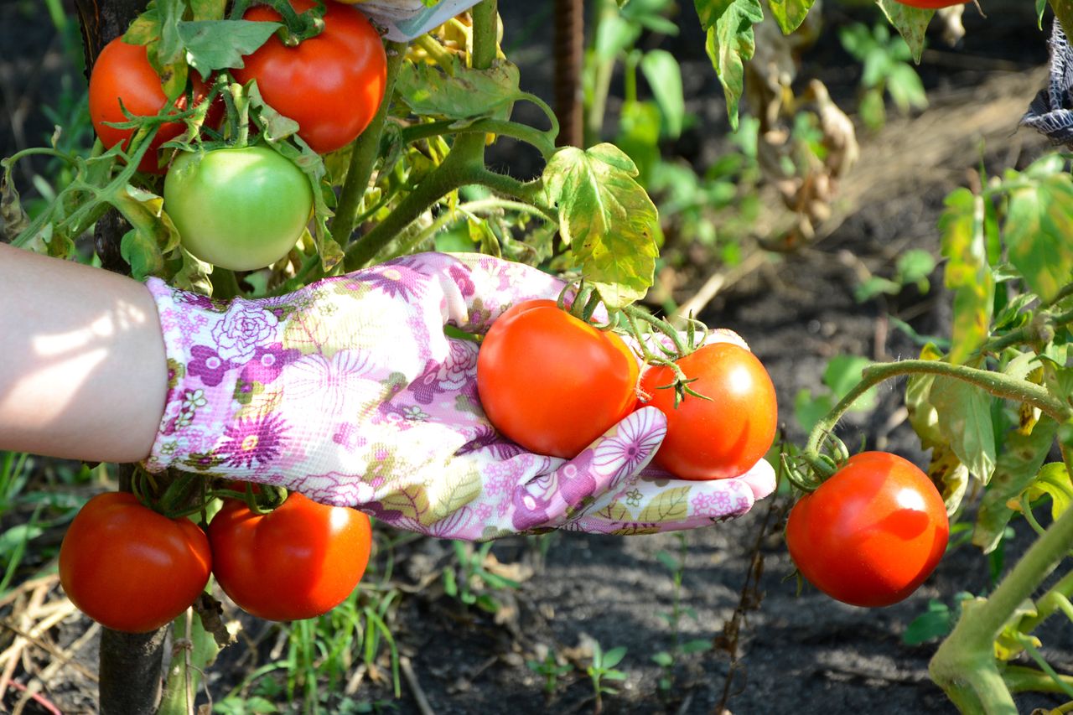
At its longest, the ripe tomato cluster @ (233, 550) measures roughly 0.124 metres.
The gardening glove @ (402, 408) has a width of 0.102 metres.
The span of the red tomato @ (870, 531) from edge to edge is 0.062 metres.
